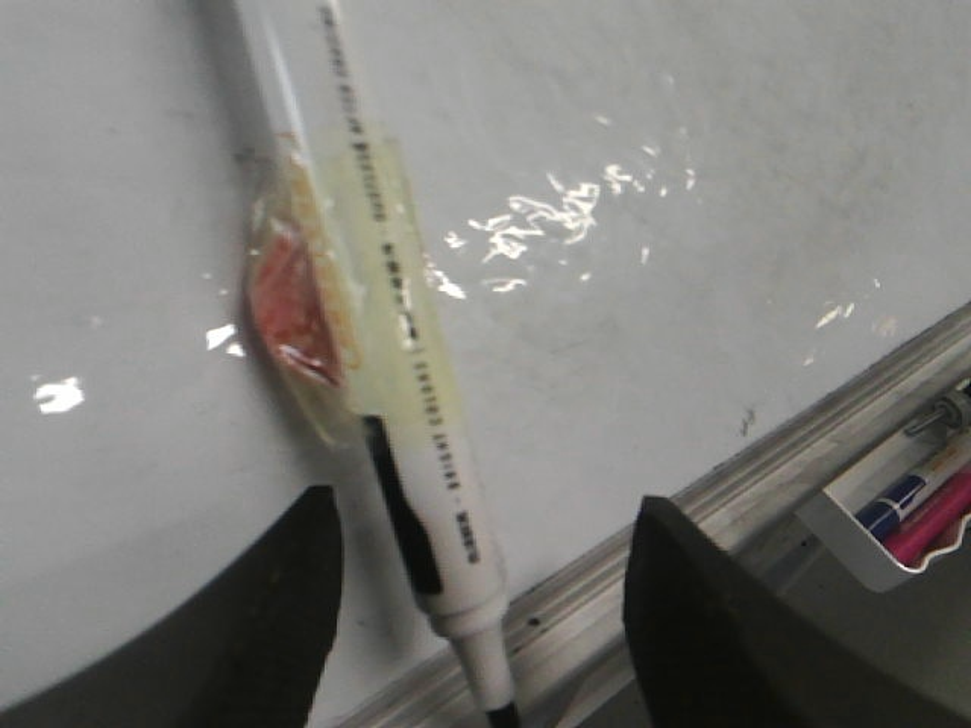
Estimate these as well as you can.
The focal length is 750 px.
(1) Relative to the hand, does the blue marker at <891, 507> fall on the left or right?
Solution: right
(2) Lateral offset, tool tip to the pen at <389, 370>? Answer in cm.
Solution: 1.4 left
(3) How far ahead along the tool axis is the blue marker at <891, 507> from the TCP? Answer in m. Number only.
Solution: 0.247
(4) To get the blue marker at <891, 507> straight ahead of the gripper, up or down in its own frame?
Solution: down
